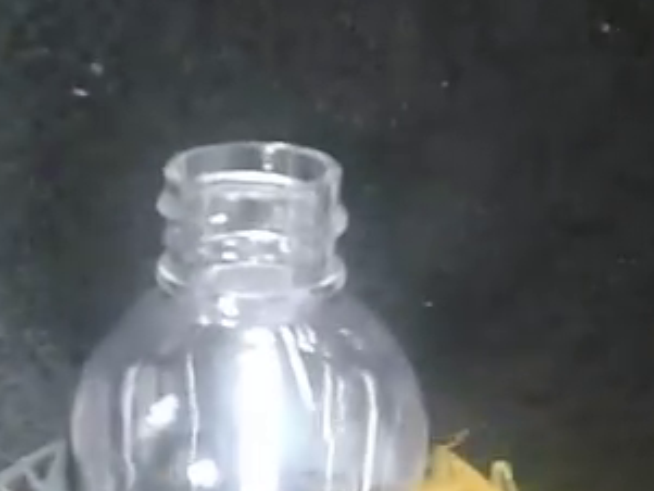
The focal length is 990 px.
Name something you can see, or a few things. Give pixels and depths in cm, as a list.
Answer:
- bare bottle [246, 409]: 10.9 cm

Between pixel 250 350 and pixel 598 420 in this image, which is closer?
pixel 250 350

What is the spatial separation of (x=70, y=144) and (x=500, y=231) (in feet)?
0.20

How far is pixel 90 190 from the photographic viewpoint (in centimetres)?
13.1

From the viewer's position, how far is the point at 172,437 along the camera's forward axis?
4.29 inches

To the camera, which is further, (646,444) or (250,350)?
(646,444)

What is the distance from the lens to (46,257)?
134 mm

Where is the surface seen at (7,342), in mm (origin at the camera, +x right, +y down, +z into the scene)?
(-46, 14, 138)

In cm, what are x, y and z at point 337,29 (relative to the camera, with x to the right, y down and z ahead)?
(0.1, -2.7, 12.9)

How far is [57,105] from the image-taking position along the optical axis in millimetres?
126

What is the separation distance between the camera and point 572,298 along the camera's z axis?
149 millimetres

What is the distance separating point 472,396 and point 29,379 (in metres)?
0.07

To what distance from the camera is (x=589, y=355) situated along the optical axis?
0.15 meters

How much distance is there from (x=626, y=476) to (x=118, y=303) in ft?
0.28

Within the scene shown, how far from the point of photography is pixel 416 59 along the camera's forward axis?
0.13m

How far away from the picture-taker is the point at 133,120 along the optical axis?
0.422 ft
